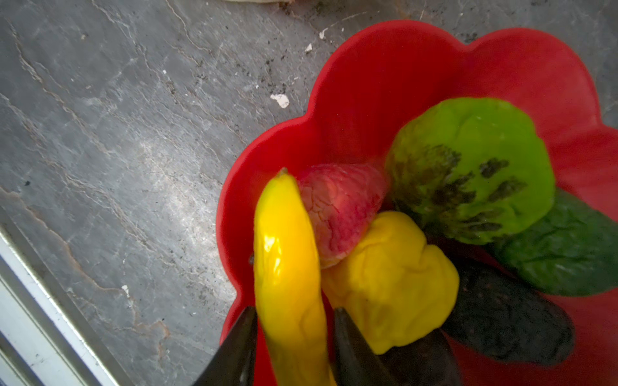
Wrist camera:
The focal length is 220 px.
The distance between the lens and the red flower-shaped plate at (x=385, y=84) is 12.6 centimeters.
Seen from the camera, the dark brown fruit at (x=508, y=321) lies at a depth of 10.7 centimeters.
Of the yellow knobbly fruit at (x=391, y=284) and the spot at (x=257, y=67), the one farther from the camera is the spot at (x=257, y=67).
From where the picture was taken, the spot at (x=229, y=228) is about 10.6 centimeters away.
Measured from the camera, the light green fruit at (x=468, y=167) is 8.7 centimeters away.
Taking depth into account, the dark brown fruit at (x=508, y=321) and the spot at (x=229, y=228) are 14.4 centimeters apart.
